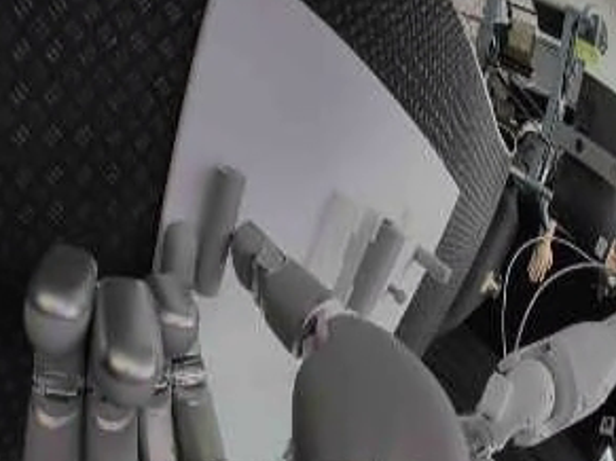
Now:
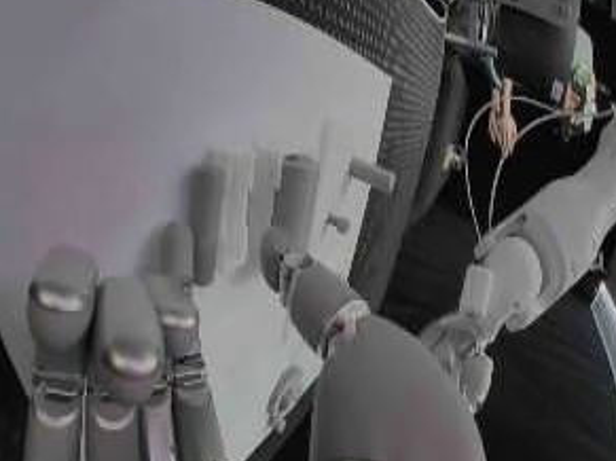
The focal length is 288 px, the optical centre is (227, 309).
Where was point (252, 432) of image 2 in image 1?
[273, 457]
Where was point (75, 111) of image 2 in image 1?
[274, 111]
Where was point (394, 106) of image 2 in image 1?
[455, 215]
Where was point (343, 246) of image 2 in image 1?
[390, 319]
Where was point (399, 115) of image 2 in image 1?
[456, 224]
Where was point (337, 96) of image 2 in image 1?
[420, 188]
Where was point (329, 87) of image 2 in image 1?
[416, 179]
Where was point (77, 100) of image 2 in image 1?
[278, 105]
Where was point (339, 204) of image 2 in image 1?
[401, 278]
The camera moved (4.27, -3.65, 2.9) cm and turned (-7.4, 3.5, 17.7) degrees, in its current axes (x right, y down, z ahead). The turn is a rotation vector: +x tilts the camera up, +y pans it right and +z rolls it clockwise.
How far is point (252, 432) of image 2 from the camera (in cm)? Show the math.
Match in image 1: (273, 457)
Lens distortion: too large to triangulate
Depth by eye ~ 34.5 cm
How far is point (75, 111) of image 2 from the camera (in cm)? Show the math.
Match in image 1: (274, 111)
Lens distortion: too large to triangulate
Depth by eye ~ 8.4 cm
